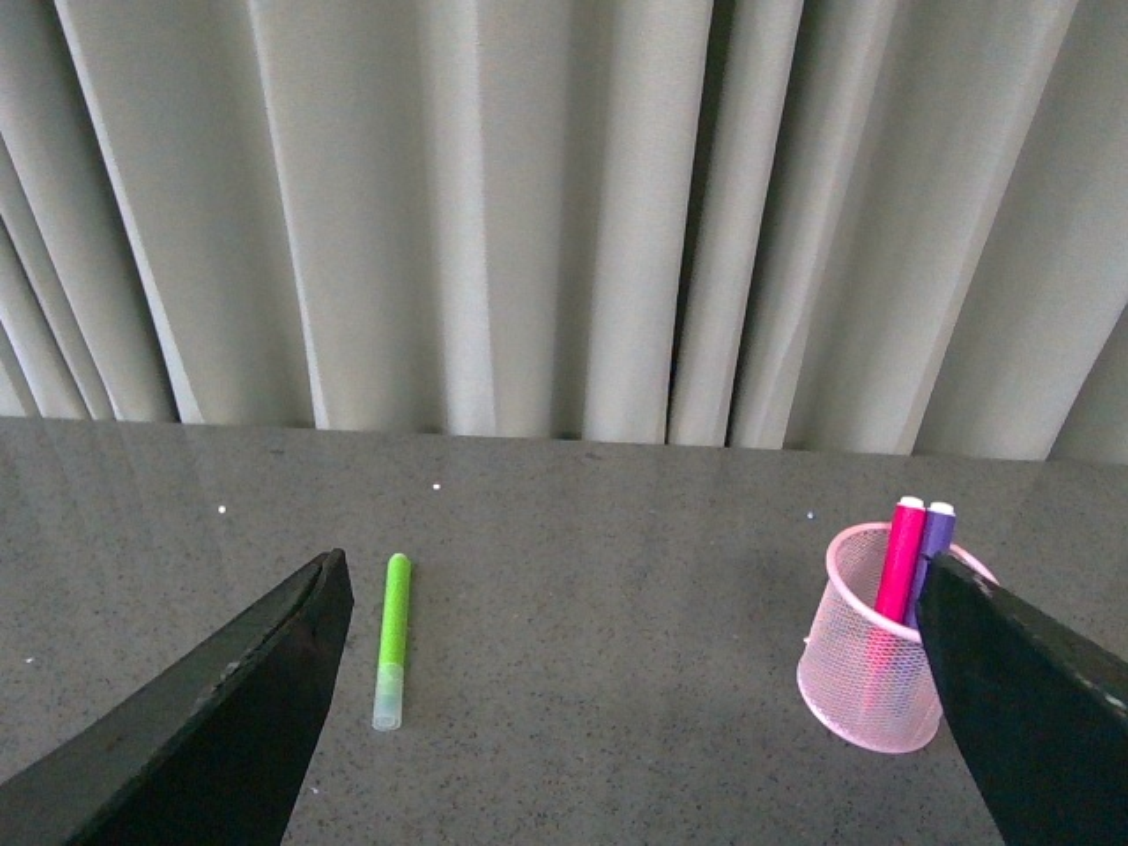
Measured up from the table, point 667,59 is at 0.326 m.
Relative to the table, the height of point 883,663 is 0.066 m.
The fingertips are 0.275 m off the table.
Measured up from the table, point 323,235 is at 0.189 m.
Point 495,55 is 0.323 m above the table.
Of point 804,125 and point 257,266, point 257,266 is lower.
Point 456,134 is 0.268 m above the table.
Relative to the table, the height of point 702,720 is 0.000 m.
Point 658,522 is 0.000 m above the table.
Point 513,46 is 0.329 m above the table.
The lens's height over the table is 0.345 m.
